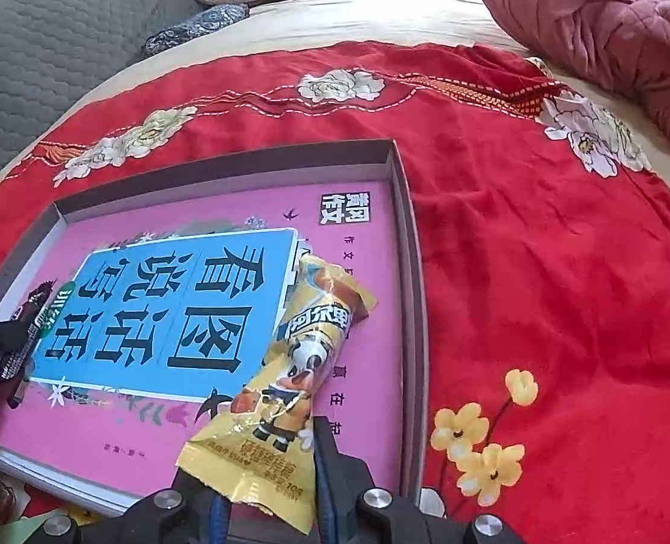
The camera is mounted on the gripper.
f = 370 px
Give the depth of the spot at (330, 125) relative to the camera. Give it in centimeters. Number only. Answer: 30.3
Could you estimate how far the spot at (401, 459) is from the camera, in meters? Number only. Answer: 0.115
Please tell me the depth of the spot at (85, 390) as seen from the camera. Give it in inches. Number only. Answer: 6.0
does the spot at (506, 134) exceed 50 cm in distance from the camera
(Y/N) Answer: N
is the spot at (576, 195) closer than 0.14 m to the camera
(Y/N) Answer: N
